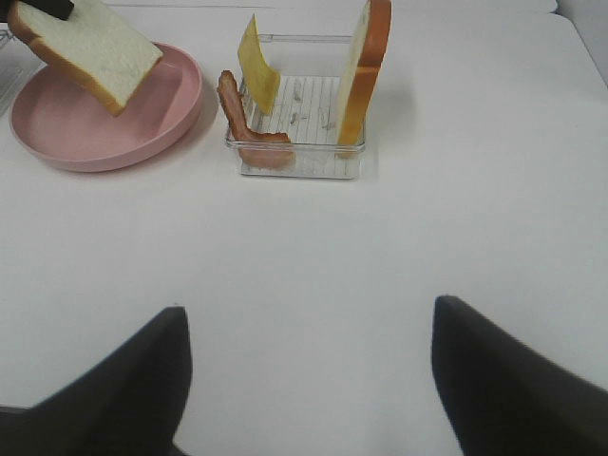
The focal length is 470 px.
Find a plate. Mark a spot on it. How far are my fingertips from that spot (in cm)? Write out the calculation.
Where the fingertips would meet: at (305, 334), depth ≈ 12.0 cm
Plate: at (96, 133), depth ≈ 51.8 cm
Forward = object depth − fingertip depth = 51.8 − 12.0 = 39.8 cm
Right of the fingertips ≈ -22.5 cm
Down from the fingertips ≈ -11.5 cm
Distance = √(forward² + right² + down²) = √(39.8² + (-22.5)² + (-11.5)²) = 47.1 cm
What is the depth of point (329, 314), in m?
0.380
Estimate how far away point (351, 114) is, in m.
0.446
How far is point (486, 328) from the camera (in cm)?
9.9
